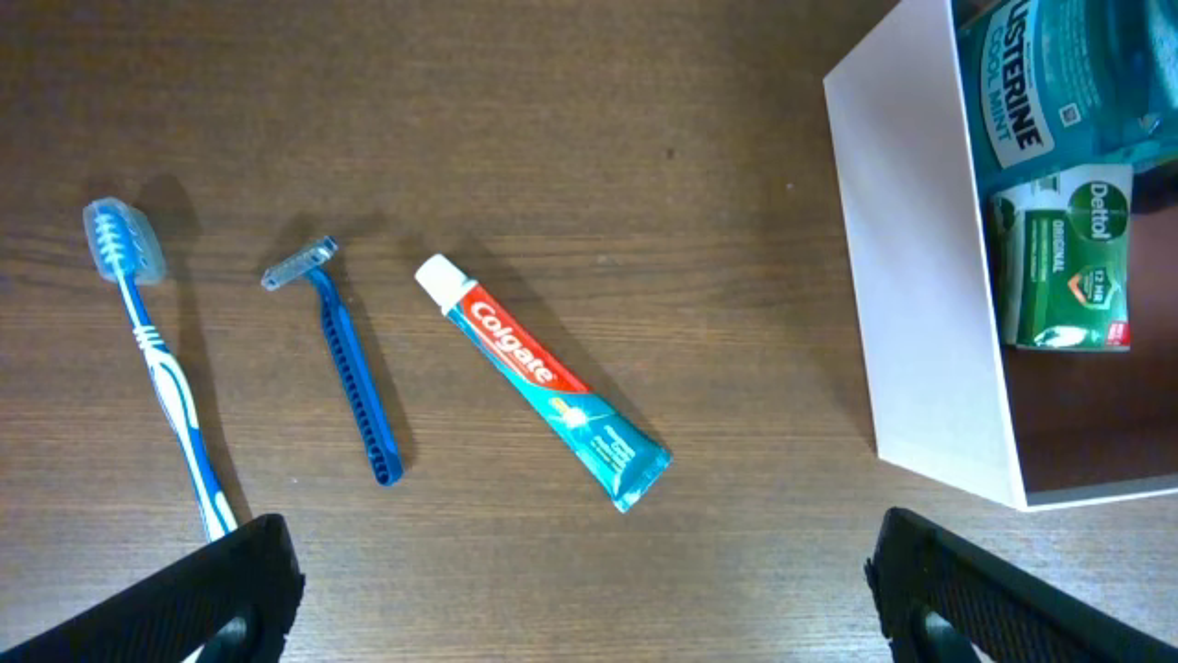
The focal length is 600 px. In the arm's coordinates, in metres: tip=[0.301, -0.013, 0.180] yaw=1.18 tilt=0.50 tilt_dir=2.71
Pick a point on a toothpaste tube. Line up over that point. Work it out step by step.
Toothpaste tube: pixel (623, 459)
Where the gripper would land: (577, 424)
Offset right in the image ≈ 0.021 m
Offset up in the image ≈ -0.016 m
Image right, in the arm's axes = (cos(yaw), sin(yaw)) = (cos(1.18), sin(1.18)) = (0.381, 0.925)
Image up, in the arm's axes = (-sin(yaw), cos(yaw)) = (-0.925, 0.381)
Move = offset right × image right + offset up × image up = 0.021 × (0.381, 0.925) + (-0.016) × (-0.925, 0.381) = (0.023, 0.013) m
Goal = tip + move = (0.301, -0.013) + (0.023, 0.013) = (0.324, 0.000) m
Length of the move = √(0.023² + 0.013²) = 0.026 m
Lined up to begin with (within 0.02 m)? 0.026 ≥ 0.02, so no
